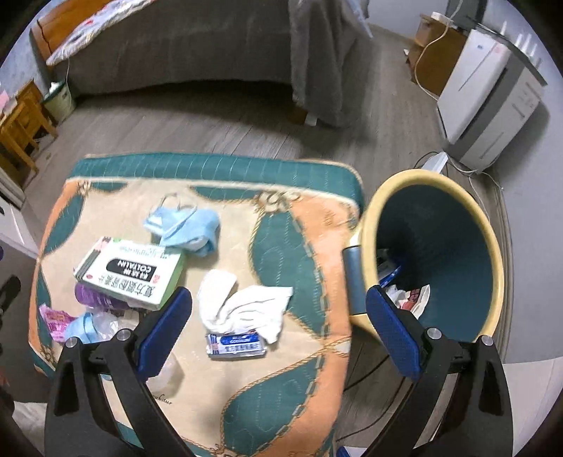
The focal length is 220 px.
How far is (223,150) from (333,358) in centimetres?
57.6

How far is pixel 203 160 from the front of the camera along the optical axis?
0.258 metres

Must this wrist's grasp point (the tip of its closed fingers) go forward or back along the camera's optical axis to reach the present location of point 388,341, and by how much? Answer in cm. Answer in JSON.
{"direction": "back", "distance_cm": 5.3}

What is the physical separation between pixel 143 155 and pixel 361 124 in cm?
67.7

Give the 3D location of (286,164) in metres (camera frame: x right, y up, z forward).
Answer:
(0.010, 0.080, 0.256)

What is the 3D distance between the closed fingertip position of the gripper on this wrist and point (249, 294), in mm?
76

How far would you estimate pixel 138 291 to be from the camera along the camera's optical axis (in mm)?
164

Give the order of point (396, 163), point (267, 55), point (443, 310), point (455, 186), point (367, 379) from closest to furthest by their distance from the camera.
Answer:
point (455, 186), point (443, 310), point (367, 379), point (267, 55), point (396, 163)

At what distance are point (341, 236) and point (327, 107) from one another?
1.649 ft

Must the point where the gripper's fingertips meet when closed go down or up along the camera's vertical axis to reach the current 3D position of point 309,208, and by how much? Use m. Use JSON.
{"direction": "up", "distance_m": 0.060}

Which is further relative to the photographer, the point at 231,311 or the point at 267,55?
the point at 267,55

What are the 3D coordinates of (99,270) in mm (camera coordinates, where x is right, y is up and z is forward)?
(-189, -43, 167)

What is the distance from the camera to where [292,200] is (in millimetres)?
238

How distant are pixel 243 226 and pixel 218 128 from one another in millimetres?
527

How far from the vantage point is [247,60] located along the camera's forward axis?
462 mm

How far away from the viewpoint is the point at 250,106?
66.7 cm

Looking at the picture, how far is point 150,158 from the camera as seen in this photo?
265 millimetres

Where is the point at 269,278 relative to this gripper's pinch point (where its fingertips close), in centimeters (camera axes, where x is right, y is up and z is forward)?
(-1.0, -1.1, 7.9)

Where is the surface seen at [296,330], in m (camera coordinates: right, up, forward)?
(0.017, -0.093, 0.186)

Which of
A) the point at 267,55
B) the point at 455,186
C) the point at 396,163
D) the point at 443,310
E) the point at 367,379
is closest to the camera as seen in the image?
the point at 455,186

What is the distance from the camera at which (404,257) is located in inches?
14.96

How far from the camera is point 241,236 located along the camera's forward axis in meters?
0.228

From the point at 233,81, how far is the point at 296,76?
0.488m

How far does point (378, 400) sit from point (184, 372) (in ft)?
1.393

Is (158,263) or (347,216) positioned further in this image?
(347,216)

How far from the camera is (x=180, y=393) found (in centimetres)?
15.9

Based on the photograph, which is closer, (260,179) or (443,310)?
(260,179)
